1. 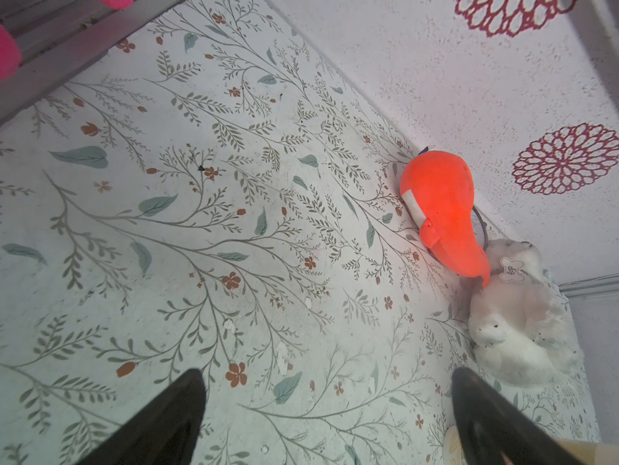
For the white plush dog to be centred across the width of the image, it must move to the left.
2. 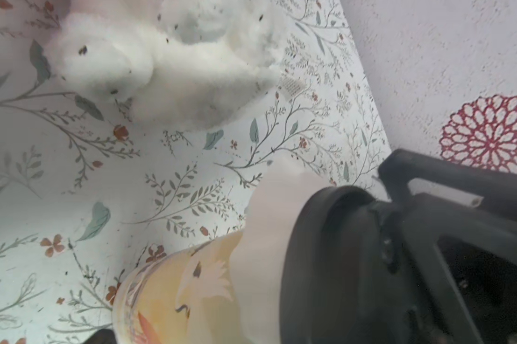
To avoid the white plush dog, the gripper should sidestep right.
